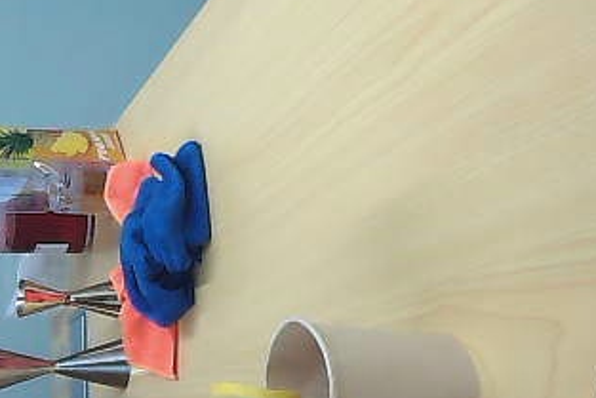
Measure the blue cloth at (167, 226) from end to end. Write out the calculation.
True span: about 17.1 cm
Opposite edges: (145, 312), (190, 141)
Span in pixels = sqrt((190 - 145)^2 + (312 - 141)^2) = 177 px
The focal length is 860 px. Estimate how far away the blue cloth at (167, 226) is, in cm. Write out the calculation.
Distance = focal length * true span / span in pixels = 860 * 17.1 / 177 = 83.1 cm
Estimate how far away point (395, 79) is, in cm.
54.1
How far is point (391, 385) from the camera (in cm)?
42.8
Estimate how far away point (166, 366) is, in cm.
88.6
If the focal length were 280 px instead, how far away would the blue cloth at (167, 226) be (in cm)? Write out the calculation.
Distance = focal length * true span / span in pixels = 280 * 17.1 / 177 = 27.1 cm
